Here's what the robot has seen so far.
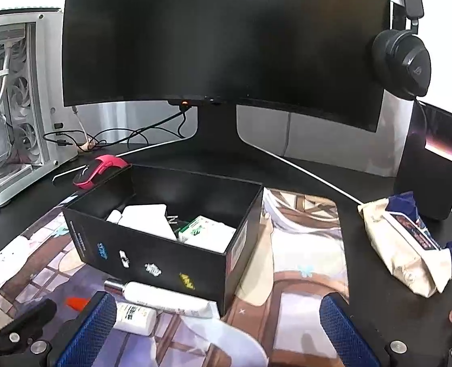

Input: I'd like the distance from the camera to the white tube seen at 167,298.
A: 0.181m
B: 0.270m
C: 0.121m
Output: A
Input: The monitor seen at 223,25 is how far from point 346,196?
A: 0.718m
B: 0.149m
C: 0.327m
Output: C
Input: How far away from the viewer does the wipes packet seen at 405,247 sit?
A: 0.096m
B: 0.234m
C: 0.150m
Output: B
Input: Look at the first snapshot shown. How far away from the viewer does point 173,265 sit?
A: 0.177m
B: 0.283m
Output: A
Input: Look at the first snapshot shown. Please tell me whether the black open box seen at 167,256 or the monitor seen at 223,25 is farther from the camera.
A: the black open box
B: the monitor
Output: B
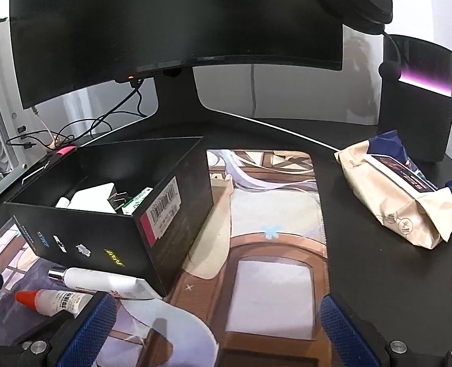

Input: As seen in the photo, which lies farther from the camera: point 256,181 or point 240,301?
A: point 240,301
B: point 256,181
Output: B
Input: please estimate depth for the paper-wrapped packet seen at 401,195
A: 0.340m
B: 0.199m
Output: B
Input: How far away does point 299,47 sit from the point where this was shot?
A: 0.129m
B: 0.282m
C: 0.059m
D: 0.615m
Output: B
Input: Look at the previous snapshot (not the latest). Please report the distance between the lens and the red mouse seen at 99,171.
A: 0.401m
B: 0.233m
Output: A
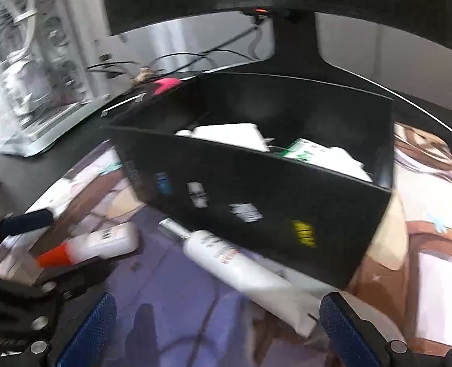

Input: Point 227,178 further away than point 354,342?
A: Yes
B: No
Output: A
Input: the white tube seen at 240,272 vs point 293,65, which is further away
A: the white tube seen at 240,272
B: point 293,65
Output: B
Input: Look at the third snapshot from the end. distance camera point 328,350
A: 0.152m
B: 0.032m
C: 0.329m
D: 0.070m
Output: A
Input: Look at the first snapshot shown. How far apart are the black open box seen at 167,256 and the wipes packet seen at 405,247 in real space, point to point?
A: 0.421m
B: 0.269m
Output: B
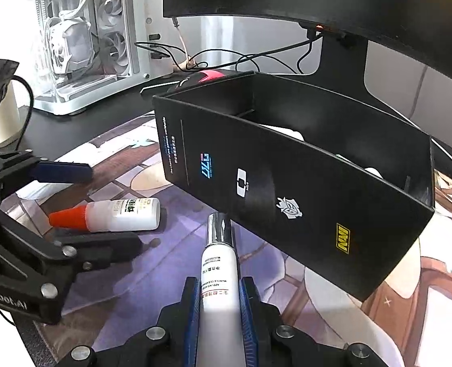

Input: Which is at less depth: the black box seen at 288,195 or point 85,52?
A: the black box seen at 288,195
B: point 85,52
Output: A
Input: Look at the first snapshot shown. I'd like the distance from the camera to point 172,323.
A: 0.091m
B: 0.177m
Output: B
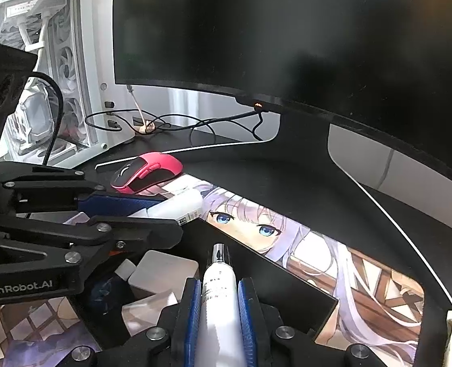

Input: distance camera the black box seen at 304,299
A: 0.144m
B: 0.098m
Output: A
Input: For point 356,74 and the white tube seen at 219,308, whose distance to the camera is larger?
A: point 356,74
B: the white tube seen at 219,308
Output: A
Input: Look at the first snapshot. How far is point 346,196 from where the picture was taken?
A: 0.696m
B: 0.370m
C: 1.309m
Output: B
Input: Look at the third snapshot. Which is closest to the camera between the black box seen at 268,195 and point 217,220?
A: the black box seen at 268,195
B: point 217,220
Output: A
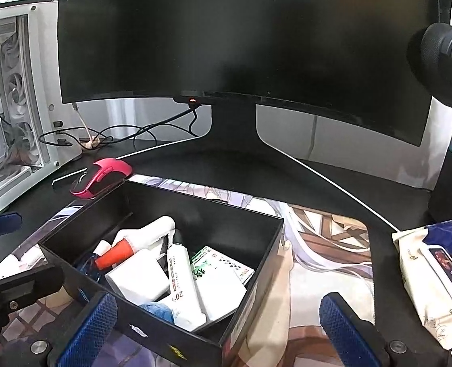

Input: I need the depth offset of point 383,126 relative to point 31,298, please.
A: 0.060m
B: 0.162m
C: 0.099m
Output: B
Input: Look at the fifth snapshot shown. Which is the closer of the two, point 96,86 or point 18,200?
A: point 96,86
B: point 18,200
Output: B
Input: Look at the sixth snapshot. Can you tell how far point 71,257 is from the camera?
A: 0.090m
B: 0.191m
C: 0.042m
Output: B
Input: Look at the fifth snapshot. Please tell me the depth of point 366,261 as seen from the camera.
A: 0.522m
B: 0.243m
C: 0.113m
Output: B
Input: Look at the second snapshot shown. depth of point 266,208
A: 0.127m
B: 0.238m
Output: B
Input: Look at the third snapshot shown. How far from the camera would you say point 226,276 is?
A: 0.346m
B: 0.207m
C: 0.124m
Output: C
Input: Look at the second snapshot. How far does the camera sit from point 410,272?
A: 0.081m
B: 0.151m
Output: B
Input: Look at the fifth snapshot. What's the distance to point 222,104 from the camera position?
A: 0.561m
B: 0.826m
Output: A
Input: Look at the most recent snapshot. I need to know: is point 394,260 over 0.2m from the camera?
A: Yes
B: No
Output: A
